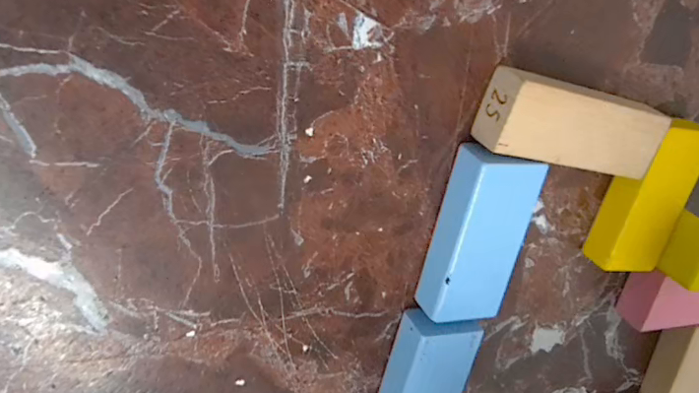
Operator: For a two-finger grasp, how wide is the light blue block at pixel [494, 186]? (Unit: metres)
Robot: ~0.033 m
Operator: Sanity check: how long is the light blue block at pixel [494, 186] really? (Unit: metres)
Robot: ~0.061 m
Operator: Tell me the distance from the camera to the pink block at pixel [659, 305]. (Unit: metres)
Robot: ~0.287 m
